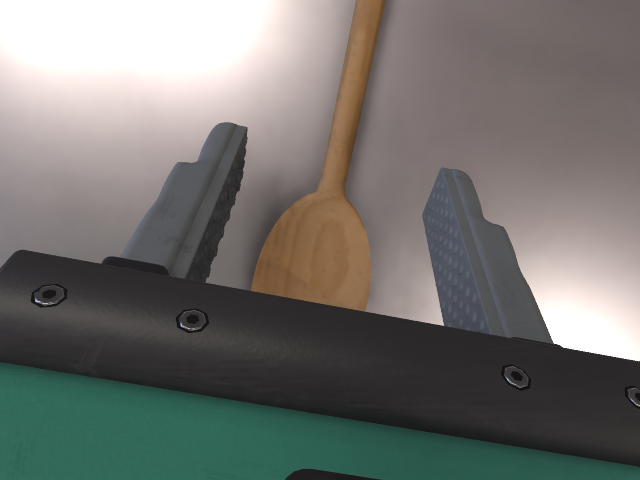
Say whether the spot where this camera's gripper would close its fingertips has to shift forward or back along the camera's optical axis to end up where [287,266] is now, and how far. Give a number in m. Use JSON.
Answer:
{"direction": "forward", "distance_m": 0.041}

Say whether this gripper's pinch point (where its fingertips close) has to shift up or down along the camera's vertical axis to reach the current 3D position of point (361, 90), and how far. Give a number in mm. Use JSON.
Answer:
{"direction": "up", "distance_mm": 35}

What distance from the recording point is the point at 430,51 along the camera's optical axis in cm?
19.8

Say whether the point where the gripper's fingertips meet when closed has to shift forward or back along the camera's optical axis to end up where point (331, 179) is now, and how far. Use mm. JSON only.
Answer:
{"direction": "forward", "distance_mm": 29}

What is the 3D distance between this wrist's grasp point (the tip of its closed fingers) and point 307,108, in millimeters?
49

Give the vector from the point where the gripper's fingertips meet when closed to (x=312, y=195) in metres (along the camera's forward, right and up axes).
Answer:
(0.033, -0.009, -0.005)

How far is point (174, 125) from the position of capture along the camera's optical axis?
198 mm

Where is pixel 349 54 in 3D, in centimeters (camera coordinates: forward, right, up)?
(18.6, 1.1, 7.1)

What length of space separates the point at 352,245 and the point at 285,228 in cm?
2.8

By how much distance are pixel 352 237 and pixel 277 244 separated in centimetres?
3.1

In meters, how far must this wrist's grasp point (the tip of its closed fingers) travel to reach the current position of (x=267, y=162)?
0.049

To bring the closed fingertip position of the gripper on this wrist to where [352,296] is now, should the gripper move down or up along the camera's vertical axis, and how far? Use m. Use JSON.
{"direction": "down", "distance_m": 0.046}

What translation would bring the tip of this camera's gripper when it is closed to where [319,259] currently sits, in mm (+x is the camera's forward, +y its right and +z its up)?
(41, -7, -31)

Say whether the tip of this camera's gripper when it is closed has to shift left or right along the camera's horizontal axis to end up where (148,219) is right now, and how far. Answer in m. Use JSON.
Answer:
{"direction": "left", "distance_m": 0.045}

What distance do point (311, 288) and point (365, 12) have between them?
0.110m

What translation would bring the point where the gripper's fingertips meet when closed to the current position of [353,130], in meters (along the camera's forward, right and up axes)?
(0.027, 0.007, 0.020)

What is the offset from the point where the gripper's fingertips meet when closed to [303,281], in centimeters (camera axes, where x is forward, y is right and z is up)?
(4.3, -1.3, -4.0)

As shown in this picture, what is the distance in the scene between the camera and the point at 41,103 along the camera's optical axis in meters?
0.195

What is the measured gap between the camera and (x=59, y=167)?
0.199m

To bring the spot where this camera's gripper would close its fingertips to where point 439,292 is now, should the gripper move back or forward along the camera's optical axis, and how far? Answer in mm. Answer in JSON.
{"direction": "back", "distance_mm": 25}
